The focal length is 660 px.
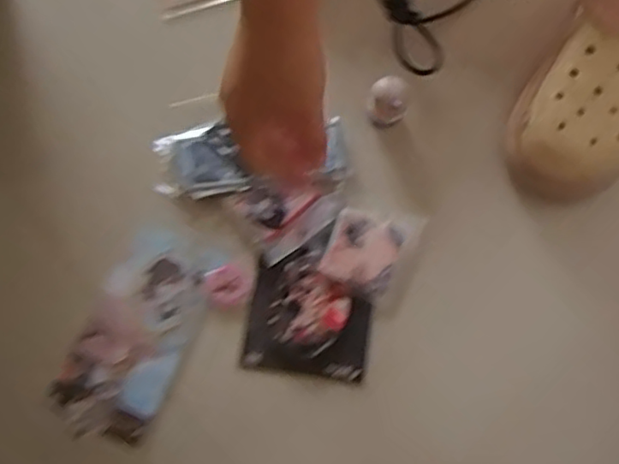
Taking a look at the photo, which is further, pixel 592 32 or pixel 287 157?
pixel 592 32

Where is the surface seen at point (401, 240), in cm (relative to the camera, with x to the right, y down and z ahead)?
(7.6, 0.7, 54.6)

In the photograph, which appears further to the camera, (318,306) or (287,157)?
(318,306)

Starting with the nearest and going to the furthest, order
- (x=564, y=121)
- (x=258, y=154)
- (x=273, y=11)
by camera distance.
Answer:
(x=273, y=11) < (x=258, y=154) < (x=564, y=121)

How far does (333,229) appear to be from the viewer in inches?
21.22

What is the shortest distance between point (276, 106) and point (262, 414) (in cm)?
47.5

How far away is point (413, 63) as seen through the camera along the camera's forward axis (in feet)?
1.834

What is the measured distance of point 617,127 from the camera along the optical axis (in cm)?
52.3

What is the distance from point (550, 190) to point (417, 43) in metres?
0.165

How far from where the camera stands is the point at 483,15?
0.632m

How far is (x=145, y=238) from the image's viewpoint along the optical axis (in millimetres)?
549

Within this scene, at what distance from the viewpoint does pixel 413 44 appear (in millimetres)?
558

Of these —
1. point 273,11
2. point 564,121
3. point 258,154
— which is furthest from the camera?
point 564,121

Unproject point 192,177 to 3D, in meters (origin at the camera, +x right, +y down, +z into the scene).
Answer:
(-0.097, -0.045, 0.552)

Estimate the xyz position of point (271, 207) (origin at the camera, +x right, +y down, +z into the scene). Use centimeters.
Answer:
(-3.1, -2.0, 54.5)

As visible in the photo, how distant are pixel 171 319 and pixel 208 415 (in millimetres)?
255

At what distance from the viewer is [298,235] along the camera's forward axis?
54.0cm

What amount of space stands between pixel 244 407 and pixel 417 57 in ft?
1.442

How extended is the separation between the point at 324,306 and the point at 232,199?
0.116 metres

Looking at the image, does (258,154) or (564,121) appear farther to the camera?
(564,121)

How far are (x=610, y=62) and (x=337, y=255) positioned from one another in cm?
26.4

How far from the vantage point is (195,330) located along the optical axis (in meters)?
0.526

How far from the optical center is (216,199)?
546 millimetres
